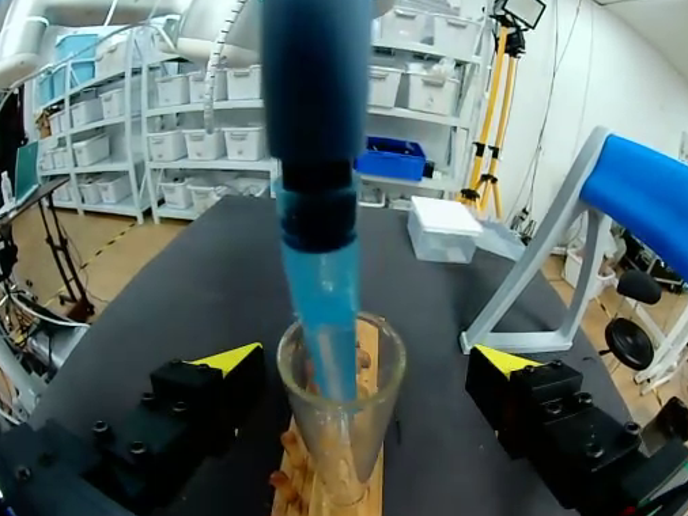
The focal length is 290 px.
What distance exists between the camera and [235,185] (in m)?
2.00

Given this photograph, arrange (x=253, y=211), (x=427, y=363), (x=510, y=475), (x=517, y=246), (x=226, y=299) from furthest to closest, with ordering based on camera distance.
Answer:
(x=253, y=211), (x=517, y=246), (x=226, y=299), (x=427, y=363), (x=510, y=475)

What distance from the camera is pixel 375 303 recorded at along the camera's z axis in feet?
1.20

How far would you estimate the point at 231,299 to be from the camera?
1.159ft

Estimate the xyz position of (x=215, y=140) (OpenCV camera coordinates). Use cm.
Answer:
(-91.0, -80.2, 173.6)

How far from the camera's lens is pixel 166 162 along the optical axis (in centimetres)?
179.1

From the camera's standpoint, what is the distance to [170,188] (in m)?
1.97

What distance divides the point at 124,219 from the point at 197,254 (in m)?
2.56

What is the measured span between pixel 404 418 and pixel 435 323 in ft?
0.46

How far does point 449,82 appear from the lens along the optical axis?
129.6cm

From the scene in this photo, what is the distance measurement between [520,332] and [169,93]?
2.37m

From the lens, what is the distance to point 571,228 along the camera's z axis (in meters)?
2.12

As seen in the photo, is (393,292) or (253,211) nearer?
(393,292)

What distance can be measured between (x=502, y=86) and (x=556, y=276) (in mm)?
1566

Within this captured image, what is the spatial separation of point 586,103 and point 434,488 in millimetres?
2966

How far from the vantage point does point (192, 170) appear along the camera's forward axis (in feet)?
7.05

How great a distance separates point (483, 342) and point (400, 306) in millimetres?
117

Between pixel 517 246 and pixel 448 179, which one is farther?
pixel 448 179

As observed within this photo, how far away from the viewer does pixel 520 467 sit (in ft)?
0.55

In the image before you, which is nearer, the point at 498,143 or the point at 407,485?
the point at 407,485

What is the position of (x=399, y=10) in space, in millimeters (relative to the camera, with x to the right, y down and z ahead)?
(275, -1409, 1153)

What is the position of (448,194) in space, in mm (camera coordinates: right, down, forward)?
(775, -474, 2015)

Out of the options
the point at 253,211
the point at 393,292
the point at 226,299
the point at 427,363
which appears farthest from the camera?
the point at 253,211
